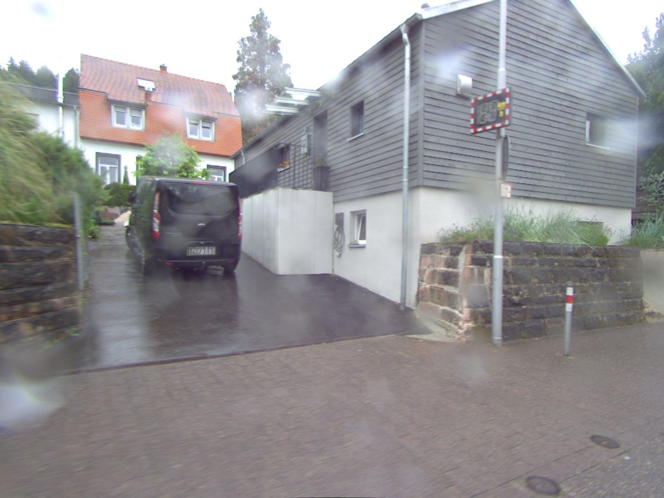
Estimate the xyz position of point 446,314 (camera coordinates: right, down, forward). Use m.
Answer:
(1.73, 0.95, 6.14)

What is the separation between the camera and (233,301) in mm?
8469

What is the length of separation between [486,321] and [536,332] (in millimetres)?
1125

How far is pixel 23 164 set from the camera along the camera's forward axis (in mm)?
5118

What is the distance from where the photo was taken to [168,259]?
7930mm

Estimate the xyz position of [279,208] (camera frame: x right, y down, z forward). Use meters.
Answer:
(-1.22, -0.91, 9.50)

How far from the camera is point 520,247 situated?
6.38m

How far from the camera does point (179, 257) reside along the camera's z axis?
26.3ft

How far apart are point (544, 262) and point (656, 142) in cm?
852

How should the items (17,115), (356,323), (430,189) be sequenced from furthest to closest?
(356,323)
(430,189)
(17,115)

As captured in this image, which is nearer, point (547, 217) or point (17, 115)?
point (17, 115)

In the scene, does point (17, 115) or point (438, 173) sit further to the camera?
point (438, 173)

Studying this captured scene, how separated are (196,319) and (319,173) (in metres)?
4.32

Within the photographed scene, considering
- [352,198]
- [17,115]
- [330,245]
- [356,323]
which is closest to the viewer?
[17,115]

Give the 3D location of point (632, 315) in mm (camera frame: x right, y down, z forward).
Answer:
(5853, 1247, 7873)

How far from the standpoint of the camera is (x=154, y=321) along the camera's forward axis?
777 centimetres

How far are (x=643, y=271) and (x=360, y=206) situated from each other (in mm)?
6587

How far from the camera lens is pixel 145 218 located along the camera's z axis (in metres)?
7.82

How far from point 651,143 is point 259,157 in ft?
34.8

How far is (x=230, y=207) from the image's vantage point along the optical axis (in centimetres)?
848

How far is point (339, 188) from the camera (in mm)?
9623

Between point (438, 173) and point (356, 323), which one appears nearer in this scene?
point (438, 173)

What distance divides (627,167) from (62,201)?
1203 cm
